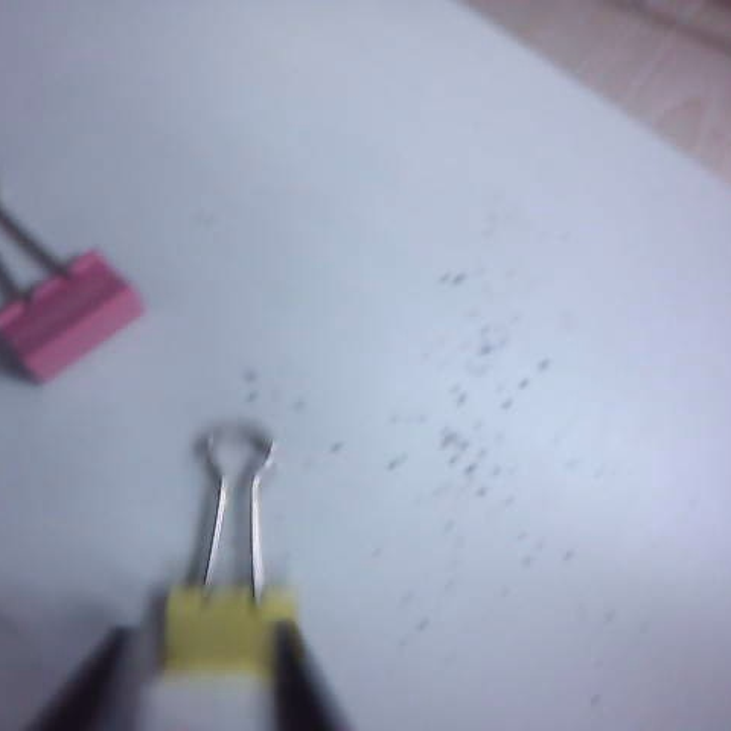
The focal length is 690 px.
(1) Relative to my fingertips, how far to the side is the pink clip at 60,314?
A) left 3.3cm B) right 3.3cm
Solution: A
(2) Robot, how far forward along the tool axis is the pink clip at 60,314 from your fingertips?
A) 2.7cm B) 5.8cm
Solution: B
(3) If we only count the gripper's forward direction, how far is the yellow clip at 229,626 from the fingertips?
A) 2.6cm B) 4.6cm
Solution: A
(4) Teleop question: on the wrist feed, do I drive up or down to aim at the pink clip at 60,314?
A) down B) up
Solution: B
(5) Does the ray from the fingers go within 1cm of the yellow clip at 229,626?
A) No B) Yes
Solution: A
